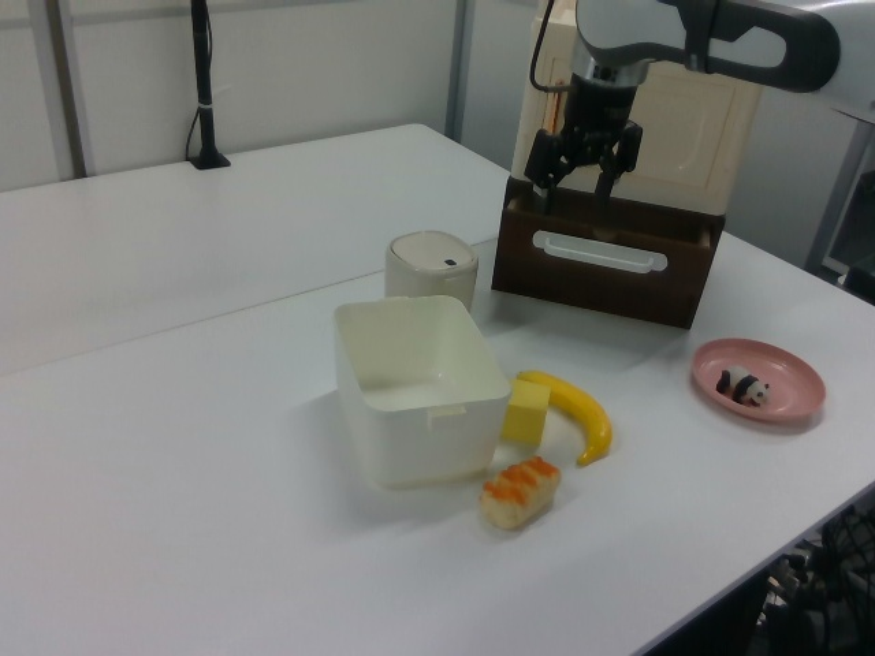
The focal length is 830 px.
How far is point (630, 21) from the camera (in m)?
0.733
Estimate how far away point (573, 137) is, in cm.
95.2
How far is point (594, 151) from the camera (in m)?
0.980
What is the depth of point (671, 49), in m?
0.717
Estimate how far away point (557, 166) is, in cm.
97.6
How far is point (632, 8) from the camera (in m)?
0.729
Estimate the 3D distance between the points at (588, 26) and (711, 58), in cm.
12.6
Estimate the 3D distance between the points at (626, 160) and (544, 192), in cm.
11.9
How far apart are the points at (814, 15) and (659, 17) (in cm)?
12.8
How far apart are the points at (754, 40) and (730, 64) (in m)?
0.028
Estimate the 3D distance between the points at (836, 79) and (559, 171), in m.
0.368
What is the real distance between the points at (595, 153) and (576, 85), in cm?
9.0
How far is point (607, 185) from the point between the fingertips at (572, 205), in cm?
5.1
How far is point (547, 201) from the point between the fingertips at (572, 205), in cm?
5.4
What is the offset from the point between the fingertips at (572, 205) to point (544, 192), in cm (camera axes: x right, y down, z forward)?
-4.0, -0.9, -4.8
